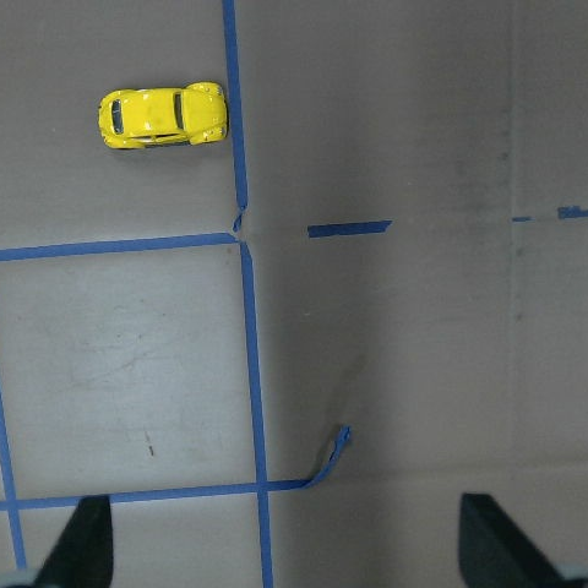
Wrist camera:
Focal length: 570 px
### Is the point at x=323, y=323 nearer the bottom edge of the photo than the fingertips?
no

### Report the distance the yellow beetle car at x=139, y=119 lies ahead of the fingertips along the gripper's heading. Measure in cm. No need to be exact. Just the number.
31

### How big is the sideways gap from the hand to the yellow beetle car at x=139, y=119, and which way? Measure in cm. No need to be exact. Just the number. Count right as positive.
-10

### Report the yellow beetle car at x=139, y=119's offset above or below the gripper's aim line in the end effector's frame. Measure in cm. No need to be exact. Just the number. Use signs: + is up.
+17

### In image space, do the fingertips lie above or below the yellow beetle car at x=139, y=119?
below

